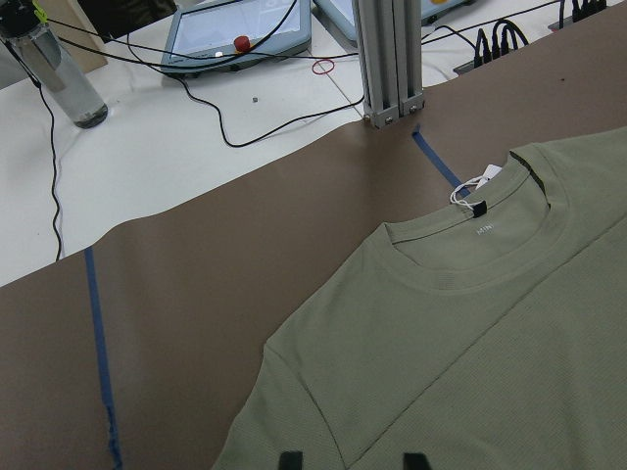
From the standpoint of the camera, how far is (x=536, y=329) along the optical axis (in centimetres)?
37.0

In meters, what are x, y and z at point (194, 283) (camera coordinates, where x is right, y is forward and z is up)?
(-0.125, 0.472, -0.052)

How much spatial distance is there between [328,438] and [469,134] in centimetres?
35.2

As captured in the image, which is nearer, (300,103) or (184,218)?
(184,218)

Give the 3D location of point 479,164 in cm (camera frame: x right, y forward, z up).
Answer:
(17.5, 48.2, 7.4)

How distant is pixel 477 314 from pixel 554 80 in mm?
319

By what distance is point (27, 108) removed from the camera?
94.2 cm

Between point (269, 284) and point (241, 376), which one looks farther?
point (269, 284)

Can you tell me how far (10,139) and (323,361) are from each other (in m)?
0.838

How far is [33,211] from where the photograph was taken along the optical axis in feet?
2.470

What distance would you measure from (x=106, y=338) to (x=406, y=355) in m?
0.296

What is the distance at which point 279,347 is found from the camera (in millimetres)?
408

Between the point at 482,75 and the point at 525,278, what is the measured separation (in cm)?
28.6

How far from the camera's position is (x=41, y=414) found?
0.422 m

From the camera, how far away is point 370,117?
1.758ft

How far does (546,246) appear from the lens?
1.348 ft

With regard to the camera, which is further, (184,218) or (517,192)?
(184,218)

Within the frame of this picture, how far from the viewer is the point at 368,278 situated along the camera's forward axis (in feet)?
1.410

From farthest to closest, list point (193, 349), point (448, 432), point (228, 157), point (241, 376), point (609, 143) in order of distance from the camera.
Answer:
point (228, 157) → point (609, 143) → point (193, 349) → point (241, 376) → point (448, 432)

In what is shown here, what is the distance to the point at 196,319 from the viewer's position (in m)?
0.446

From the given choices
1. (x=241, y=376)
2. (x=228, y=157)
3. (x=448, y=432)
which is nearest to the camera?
(x=448, y=432)

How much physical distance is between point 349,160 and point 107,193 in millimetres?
436

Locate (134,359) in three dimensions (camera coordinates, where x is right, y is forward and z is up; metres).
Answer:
(-0.173, 0.435, -0.121)
